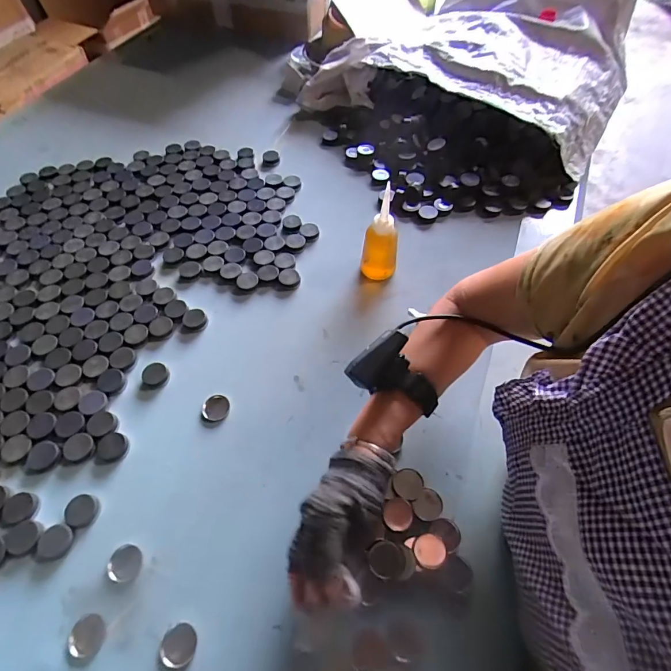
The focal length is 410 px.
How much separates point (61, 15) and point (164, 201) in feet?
6.33

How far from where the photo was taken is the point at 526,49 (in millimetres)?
795

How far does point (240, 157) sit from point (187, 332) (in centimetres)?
41.4

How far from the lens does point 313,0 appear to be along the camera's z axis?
1.02 meters

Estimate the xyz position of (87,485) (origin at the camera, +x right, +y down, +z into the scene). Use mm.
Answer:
(-286, 174, 475)

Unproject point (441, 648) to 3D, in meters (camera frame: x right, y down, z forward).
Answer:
(0.103, 0.303, 0.398)

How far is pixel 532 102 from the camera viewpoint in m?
0.73

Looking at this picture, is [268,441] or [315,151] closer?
[268,441]

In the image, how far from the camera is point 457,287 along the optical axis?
45.7cm

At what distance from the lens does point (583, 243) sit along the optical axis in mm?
311

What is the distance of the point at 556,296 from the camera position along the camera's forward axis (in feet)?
1.08

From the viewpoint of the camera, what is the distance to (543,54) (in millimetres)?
797

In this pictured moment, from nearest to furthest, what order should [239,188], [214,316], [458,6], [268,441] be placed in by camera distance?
[268,441]
[214,316]
[239,188]
[458,6]

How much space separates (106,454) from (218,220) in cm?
41.4

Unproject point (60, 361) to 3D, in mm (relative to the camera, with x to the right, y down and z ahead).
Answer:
(-376, 36, 563)

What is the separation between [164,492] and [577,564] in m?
0.41

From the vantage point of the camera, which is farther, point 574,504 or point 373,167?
point 373,167

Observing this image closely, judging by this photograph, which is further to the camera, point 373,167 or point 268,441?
point 373,167

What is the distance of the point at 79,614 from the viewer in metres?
0.41

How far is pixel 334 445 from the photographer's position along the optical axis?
1.652 ft

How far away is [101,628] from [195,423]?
218 mm

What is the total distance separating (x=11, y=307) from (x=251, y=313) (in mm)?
359

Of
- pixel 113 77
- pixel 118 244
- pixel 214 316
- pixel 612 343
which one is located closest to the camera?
pixel 612 343
